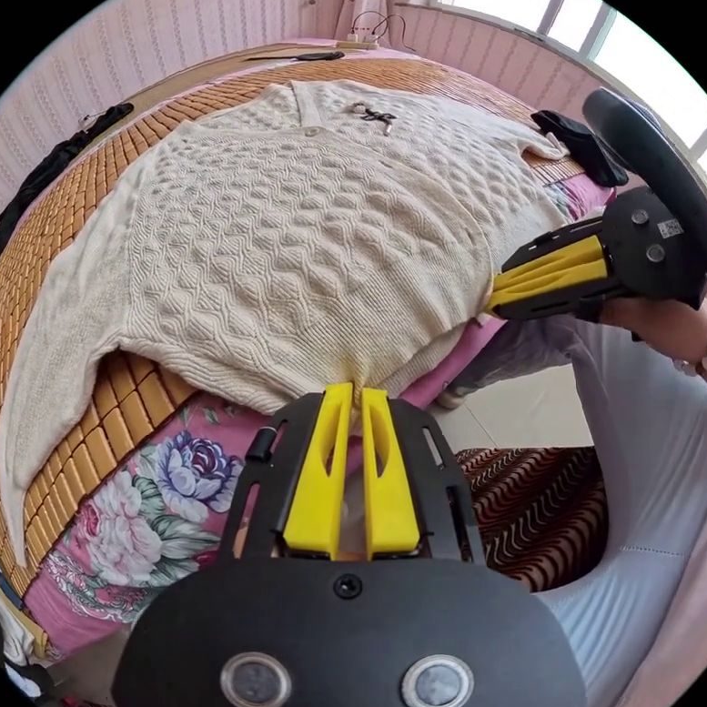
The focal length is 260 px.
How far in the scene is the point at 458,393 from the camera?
0.649m

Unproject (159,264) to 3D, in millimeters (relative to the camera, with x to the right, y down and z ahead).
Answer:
(-169, -83, 181)

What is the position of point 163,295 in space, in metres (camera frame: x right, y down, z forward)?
(-0.151, -0.051, 0.170)

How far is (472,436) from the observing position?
685mm

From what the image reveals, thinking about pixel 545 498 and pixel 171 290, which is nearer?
pixel 171 290

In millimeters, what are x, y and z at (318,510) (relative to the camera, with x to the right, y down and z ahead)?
(-10, 44, 63)

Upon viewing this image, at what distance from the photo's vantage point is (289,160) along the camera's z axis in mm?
235

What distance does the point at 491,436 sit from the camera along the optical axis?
2.274 ft

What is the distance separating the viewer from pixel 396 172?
0.755 feet

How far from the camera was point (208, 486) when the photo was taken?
146 mm

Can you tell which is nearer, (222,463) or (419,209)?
(222,463)

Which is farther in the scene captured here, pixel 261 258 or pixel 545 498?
pixel 545 498

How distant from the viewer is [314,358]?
16.6cm

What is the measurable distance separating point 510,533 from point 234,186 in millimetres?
500

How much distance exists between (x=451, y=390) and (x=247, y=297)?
61.4cm

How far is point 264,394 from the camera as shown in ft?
0.521

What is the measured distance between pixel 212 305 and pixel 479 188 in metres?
0.291

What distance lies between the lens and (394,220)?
0.670 feet

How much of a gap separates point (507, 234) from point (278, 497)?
294 millimetres

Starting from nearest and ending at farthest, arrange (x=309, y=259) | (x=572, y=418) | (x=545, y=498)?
(x=309, y=259) < (x=545, y=498) < (x=572, y=418)

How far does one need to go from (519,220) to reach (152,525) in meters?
0.452

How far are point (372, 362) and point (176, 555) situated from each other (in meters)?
0.216

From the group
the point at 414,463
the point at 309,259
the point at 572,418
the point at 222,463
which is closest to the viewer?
the point at 414,463
